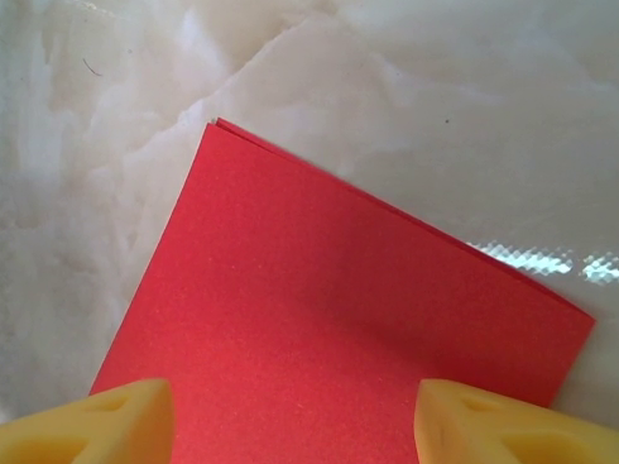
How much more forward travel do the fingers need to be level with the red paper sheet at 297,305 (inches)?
0.8 in
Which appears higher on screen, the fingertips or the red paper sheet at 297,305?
the red paper sheet at 297,305
